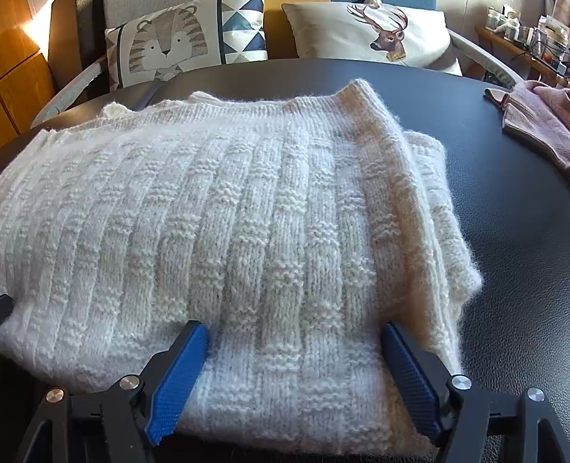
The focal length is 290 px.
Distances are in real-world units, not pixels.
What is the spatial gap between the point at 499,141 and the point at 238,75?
33.5 cm

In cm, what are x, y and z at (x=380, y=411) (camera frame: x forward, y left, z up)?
(8.1, -3.4, -6.3)

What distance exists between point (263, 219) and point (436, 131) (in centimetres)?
21.9

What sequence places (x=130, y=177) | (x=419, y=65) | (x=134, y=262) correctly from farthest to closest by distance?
(x=419, y=65)
(x=130, y=177)
(x=134, y=262)

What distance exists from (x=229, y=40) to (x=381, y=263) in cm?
76.9

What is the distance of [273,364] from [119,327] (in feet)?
0.221

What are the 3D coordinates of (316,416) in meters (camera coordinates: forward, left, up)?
(0.082, -0.011, -0.063)

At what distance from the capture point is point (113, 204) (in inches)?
5.05

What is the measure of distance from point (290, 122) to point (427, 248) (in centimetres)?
13.4

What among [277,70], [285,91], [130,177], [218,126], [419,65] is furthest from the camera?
[419,65]

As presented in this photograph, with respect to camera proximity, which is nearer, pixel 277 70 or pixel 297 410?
pixel 297 410

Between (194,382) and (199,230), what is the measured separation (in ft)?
0.211

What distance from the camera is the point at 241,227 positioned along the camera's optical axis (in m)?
0.124

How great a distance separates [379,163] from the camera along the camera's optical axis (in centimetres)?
14.7

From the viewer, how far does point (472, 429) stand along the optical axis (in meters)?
0.045

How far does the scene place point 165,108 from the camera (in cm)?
22.9

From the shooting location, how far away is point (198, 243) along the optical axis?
0.387ft

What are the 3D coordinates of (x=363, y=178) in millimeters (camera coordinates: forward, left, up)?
(146, -42, 29)

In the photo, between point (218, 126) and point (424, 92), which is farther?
point (424, 92)

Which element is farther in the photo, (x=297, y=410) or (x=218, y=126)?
(x=218, y=126)

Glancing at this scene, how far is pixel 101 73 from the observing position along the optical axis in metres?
0.684

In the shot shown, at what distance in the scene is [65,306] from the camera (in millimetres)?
102

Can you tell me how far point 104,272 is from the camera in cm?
11.0
